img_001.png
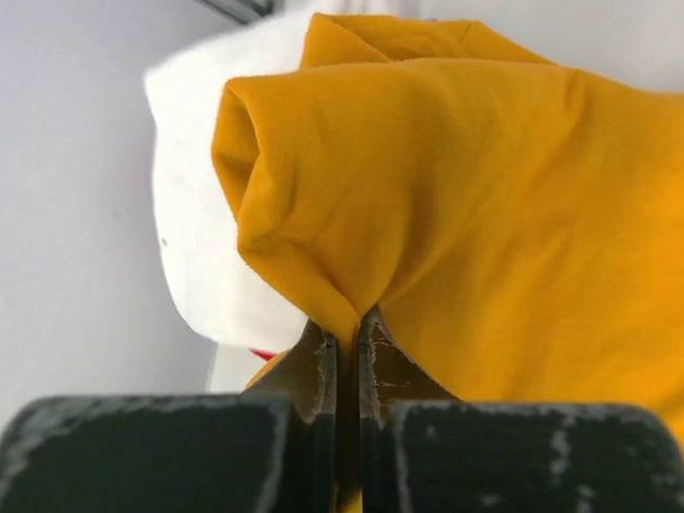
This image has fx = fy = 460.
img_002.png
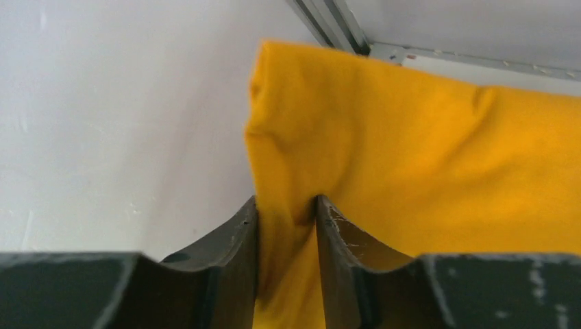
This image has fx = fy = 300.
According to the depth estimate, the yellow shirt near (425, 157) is 19.7 cm from the camera.
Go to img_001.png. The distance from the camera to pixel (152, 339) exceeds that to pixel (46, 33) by 11.2 cm.
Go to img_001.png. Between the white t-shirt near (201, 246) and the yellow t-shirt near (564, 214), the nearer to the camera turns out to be the yellow t-shirt.
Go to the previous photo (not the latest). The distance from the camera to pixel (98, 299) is 44.1 cm.
